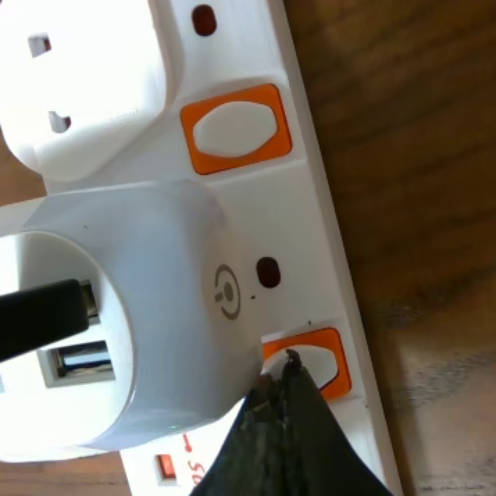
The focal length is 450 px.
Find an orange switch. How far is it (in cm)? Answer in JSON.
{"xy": [234, 122], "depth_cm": 9.6}
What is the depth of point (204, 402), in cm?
7.3
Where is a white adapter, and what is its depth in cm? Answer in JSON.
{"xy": [138, 379], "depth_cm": 6.9}
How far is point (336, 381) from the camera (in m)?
0.099
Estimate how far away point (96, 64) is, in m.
0.098
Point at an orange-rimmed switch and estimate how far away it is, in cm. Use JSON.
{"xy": [324, 338], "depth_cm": 9.9}
